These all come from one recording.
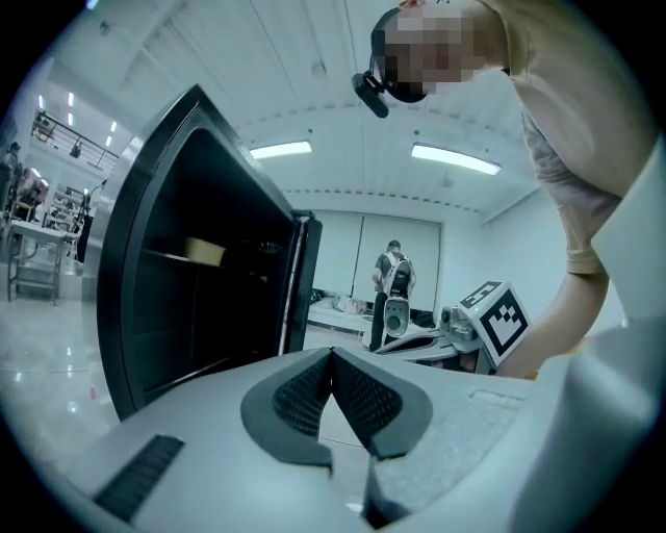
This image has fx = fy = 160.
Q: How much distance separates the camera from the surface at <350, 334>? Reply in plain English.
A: Measured from the camera, the surface at <350, 334> is 2.92 m away.
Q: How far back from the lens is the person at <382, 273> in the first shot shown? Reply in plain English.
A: The person at <382, 273> in the first shot shown lies at roughly 2.00 m from the camera.
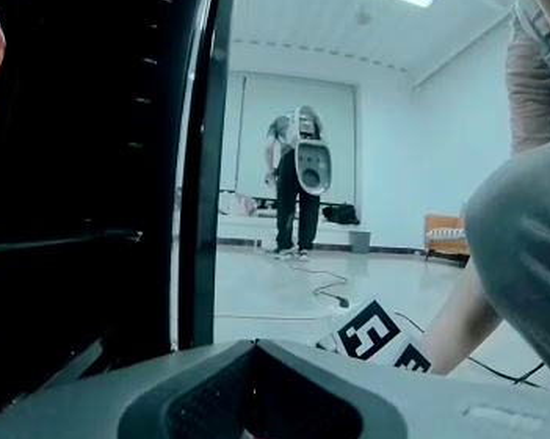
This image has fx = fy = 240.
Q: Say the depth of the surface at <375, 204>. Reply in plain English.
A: From the lens, the surface at <375, 204> is about 3.69 m away.
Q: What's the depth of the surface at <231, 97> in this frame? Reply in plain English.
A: The range from the camera to the surface at <231, 97> is 3.55 m.
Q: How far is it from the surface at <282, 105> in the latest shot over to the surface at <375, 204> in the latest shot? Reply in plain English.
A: A string stretched from the surface at <282, 105> in the latest shot to the surface at <375, 204> in the latest shot would measure 2.21 m.
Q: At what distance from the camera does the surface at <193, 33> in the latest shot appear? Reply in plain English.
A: Measured from the camera, the surface at <193, 33> in the latest shot is 0.33 m away.
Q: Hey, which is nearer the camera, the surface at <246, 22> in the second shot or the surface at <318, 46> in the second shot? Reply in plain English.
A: Between the surface at <246, 22> in the second shot and the surface at <318, 46> in the second shot, the one closer to the camera is the surface at <246, 22> in the second shot.
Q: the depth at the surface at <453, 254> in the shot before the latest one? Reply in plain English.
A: In camera coordinates, the surface at <453, 254> in the shot before the latest one has a depth of 3.00 m.
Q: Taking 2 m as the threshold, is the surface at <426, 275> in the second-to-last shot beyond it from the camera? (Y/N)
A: Y
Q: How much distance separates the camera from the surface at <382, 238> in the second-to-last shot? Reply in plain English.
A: The range from the camera to the surface at <382, 238> in the second-to-last shot is 3.55 m.
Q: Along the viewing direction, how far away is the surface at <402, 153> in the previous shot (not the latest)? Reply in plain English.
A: Seen from the camera, the surface at <402, 153> in the previous shot (not the latest) lies at a depth of 2.19 m.
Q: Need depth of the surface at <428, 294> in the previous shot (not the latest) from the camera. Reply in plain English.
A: The surface at <428, 294> in the previous shot (not the latest) is at a depth of 3.19 m.
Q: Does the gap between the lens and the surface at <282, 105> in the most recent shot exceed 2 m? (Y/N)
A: Y
